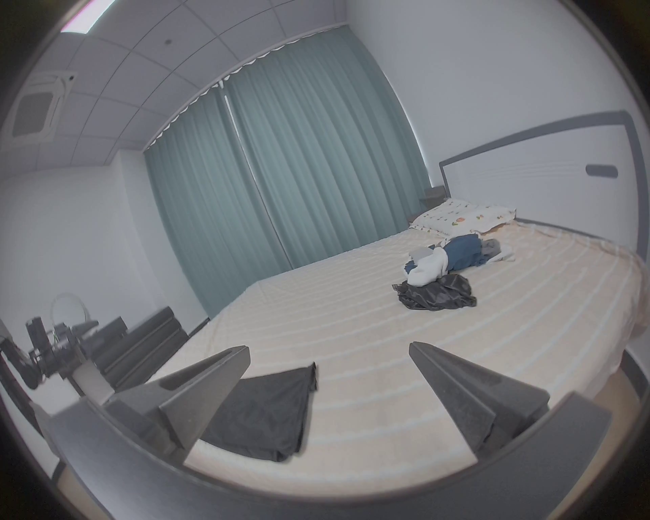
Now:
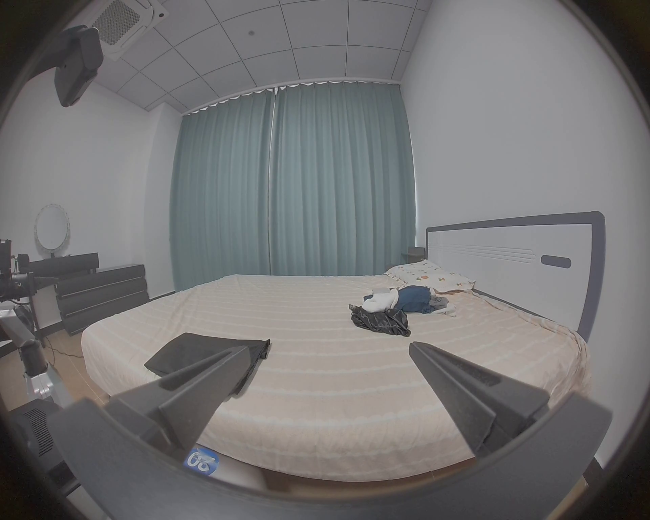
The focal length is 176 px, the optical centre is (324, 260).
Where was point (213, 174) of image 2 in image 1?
[196, 193]
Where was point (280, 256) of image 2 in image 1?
[294, 245]
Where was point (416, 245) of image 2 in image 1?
[433, 185]
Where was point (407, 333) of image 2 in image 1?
[474, 302]
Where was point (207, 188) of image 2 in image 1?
[197, 208]
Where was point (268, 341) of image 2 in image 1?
[313, 365]
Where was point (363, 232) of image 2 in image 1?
[371, 190]
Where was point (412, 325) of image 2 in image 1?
[474, 287]
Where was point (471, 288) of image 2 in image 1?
[514, 218]
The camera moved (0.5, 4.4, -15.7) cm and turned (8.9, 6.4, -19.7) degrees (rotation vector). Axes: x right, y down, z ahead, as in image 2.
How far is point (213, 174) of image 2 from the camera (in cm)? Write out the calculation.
In image 1: (196, 193)
Lens distortion: too large to triangulate
Depth by eye ≈ 193.0 cm
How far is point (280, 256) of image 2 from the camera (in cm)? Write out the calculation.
In image 1: (294, 245)
Lens distortion: small
Without the rotation = (294, 245) rotated by (-8.9, -6.4, 19.7) degrees = (276, 259)
Shift in x = 276 - 280 = -4 px, too small to triangulate
Depth by eye ≈ 200.6 cm
